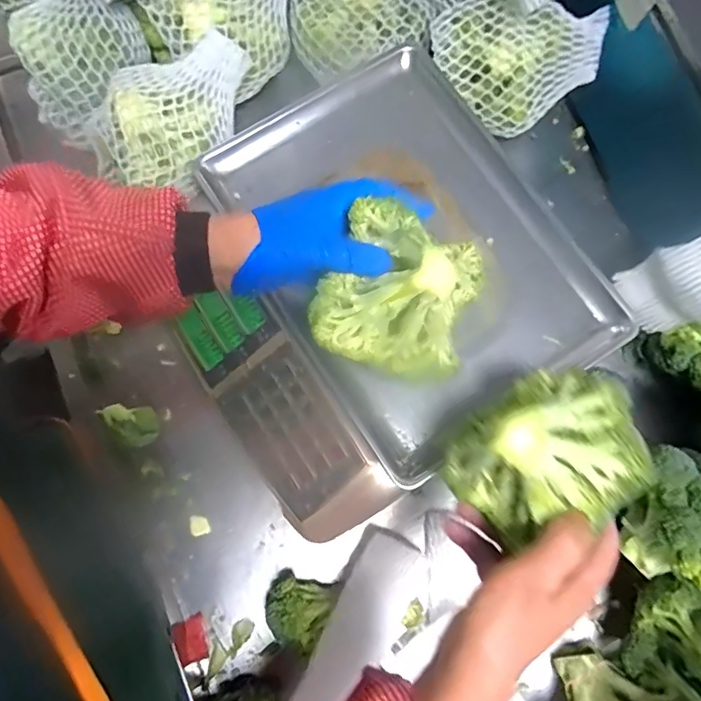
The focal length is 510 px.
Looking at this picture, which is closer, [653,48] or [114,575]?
[114,575]

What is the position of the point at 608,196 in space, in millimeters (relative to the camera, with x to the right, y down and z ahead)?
(295, -176, 585)

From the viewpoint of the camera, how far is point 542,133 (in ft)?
1.948

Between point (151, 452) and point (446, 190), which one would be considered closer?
point (446, 190)

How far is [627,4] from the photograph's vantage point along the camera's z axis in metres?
0.461

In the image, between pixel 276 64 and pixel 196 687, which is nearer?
pixel 196 687

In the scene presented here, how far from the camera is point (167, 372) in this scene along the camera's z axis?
0.527 metres

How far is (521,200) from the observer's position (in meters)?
0.466

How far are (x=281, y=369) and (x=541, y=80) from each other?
386mm

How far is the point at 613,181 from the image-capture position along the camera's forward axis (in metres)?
0.581

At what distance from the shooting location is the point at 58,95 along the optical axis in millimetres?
498

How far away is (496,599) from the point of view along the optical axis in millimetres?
287

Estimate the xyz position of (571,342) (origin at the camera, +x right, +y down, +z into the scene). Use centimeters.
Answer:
(18.4, -0.7, 42.7)

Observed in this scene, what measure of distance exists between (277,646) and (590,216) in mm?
564

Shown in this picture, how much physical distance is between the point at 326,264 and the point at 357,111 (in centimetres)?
19.4

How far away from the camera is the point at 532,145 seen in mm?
599

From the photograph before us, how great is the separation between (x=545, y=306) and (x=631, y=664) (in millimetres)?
310

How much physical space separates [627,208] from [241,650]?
0.610 m

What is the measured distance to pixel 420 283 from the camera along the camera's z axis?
32.2 cm

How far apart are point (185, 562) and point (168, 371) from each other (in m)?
0.188

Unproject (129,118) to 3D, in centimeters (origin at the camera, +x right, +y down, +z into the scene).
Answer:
(-20.3, -21.4, 47.0)
